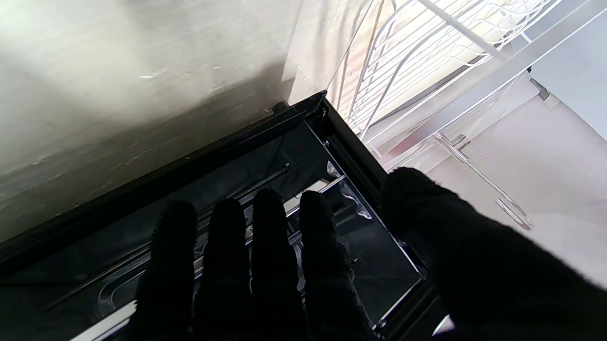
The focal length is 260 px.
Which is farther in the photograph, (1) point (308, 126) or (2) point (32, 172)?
(1) point (308, 126)

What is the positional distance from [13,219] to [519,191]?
2.833 feet

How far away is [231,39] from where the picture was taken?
0.449 feet

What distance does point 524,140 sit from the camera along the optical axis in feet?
2.180

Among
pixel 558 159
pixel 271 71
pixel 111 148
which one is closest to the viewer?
pixel 111 148

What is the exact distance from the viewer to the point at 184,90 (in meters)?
0.147

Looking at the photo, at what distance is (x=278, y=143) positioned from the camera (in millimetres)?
197

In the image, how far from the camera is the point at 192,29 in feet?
0.390

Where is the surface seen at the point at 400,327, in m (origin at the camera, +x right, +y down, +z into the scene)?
(0.069, 0.101, 0.164)

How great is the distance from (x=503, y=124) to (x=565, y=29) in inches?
26.27

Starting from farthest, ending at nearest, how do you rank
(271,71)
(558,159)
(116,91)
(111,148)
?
(558,159) → (271,71) → (111,148) → (116,91)

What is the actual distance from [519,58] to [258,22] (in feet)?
0.521

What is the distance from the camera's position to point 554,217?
60.4cm

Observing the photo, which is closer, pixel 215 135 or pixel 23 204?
pixel 23 204

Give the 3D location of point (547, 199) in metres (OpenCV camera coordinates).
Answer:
(0.619, 0.072, 0.617)

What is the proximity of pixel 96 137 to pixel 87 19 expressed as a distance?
68 mm

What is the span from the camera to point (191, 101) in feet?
0.521

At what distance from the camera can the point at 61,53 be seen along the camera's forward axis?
9.3 cm

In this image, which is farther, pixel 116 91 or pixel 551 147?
pixel 551 147

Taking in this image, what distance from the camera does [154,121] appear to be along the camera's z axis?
6.07 inches

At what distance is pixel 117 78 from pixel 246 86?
0.082 m

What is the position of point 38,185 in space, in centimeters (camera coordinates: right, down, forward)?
(-13.9, 0.9, 13.9)
